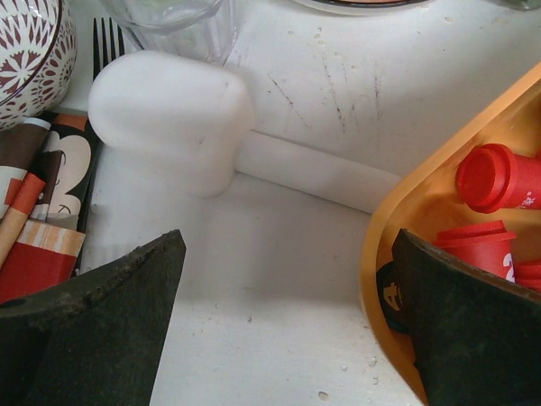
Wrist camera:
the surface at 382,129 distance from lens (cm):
21.6
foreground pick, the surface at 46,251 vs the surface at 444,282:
surface at 444,282
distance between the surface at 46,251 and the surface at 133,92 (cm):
9.2
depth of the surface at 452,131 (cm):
21.6
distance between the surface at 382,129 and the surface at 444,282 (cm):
13.5
